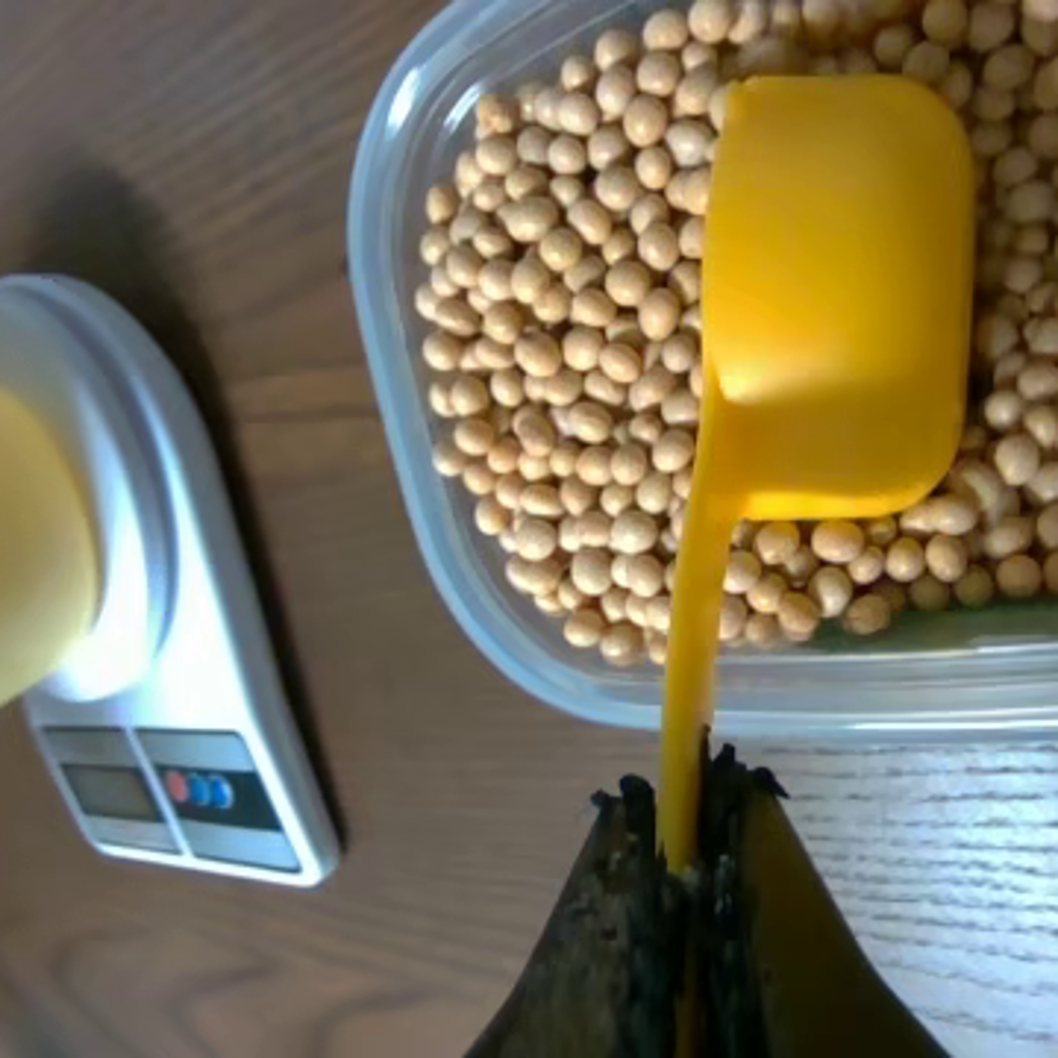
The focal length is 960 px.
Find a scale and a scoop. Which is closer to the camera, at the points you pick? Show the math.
Scale: at (160, 721), depth ~ 33.1 cm
Scoop: at (839, 216), depth ~ 11.4 cm
Depths: 11.4 < 33.1
Answer: scoop
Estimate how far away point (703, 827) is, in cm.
8.4
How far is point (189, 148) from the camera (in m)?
0.29
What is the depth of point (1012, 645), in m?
0.13
